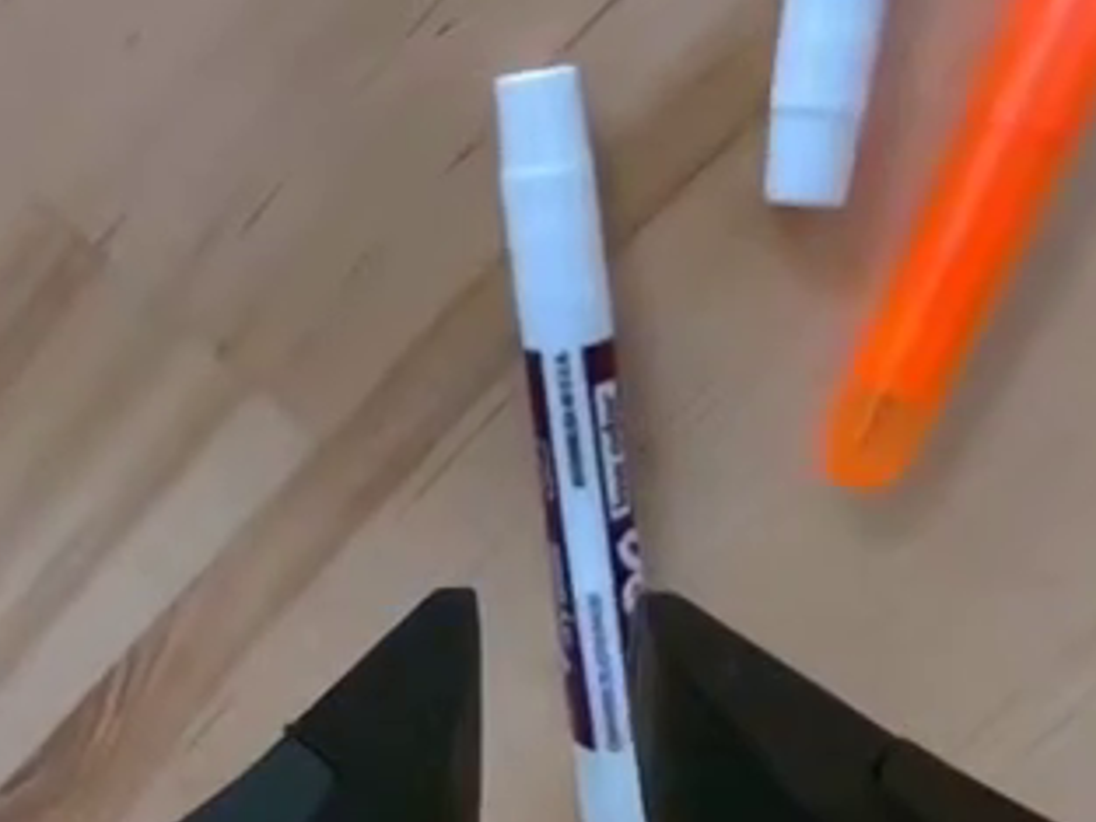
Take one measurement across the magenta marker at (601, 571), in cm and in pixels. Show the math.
Real size ≈ 1.0 cm
Opposite edges: (555, 577), (642, 566)
Size in the image = √((642 − 555)² + (577 − 566)²) = 88 px
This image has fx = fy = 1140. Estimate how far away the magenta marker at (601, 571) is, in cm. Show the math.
Distance = focal length × real size ÷ size in the image = 1140 × 1.0 ÷ 88 = 13.0 cm
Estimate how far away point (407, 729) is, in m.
0.07
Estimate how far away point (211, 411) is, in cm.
13.0
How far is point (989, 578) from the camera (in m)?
0.14
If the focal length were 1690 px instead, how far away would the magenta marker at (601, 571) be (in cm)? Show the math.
Distance = focal length × real size ÷ size in the image = 1690 × 1.0 ÷ 88 = 19.2 cm
